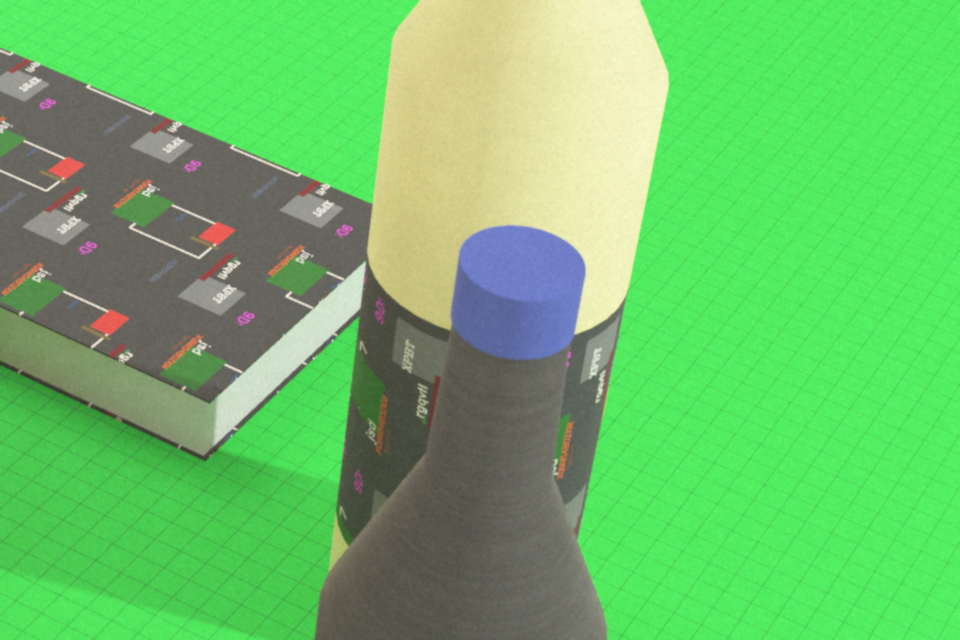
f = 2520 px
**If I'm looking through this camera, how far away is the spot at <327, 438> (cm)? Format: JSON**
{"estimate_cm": 99.5}

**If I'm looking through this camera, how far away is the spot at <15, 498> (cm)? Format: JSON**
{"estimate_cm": 94.5}

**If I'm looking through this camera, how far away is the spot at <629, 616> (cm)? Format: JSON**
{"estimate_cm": 93.5}

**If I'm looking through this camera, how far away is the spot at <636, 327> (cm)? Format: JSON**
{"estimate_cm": 107.9}

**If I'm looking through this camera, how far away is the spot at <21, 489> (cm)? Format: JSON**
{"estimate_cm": 94.9}

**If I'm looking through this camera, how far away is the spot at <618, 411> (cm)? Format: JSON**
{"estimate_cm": 103.2}

